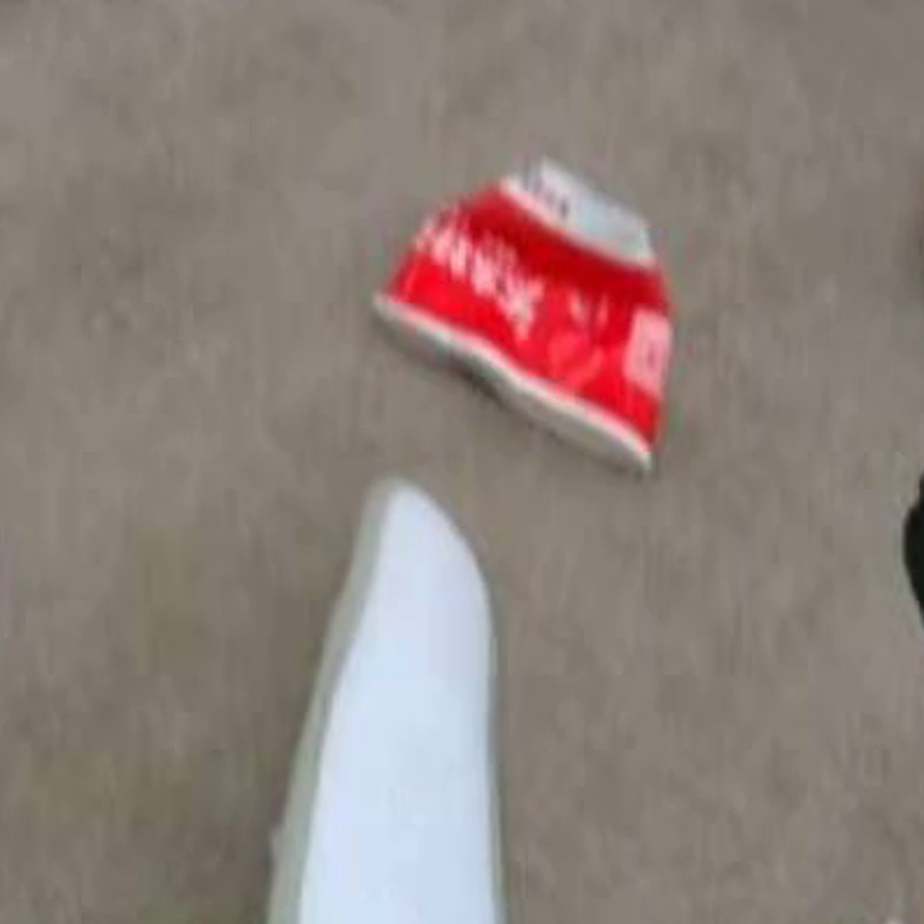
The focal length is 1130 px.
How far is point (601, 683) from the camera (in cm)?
52.7
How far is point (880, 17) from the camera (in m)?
1.004
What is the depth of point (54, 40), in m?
0.716
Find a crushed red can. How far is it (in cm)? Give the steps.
Pixel: (527, 285)
Edge pixels: (431, 220), (666, 366)
Apparent size = √((666 - 431)² + (366 - 220)²) = 277 px
Actual size ≈ 14.4 cm
Depth = focal length · actual size / apparent size = 1130 · 14.4 / 277 = 58.7 cm
